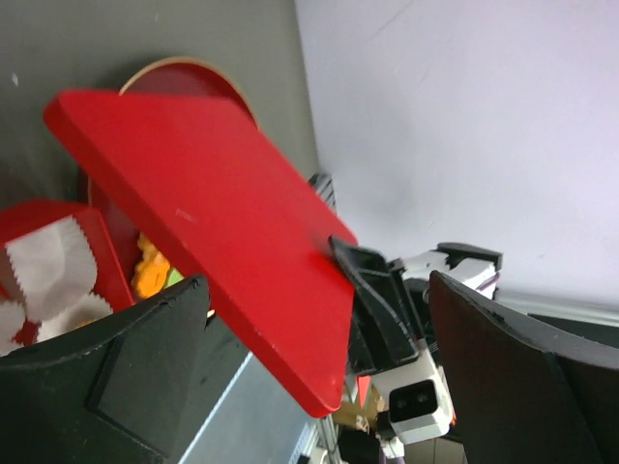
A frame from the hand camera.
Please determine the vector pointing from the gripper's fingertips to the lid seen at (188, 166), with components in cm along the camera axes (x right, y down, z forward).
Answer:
-7.3, -5.7, 6.5
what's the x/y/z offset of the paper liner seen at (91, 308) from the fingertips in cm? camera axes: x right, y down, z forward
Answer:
-19.8, 4.8, 18.1
